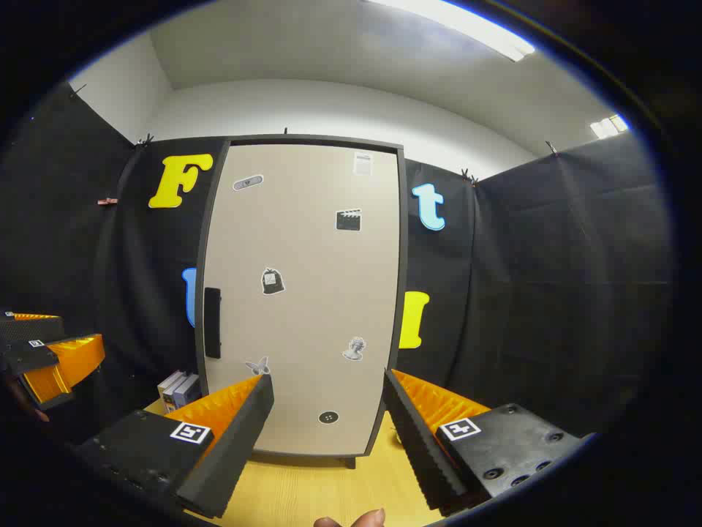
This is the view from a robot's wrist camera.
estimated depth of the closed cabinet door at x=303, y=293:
0.39 meters.
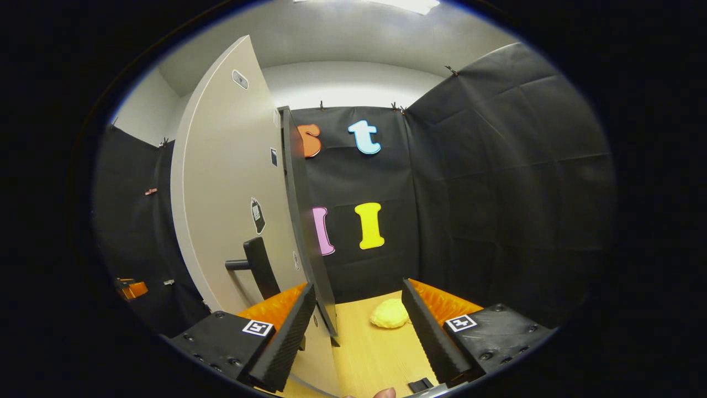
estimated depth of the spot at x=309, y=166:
0.95 meters.
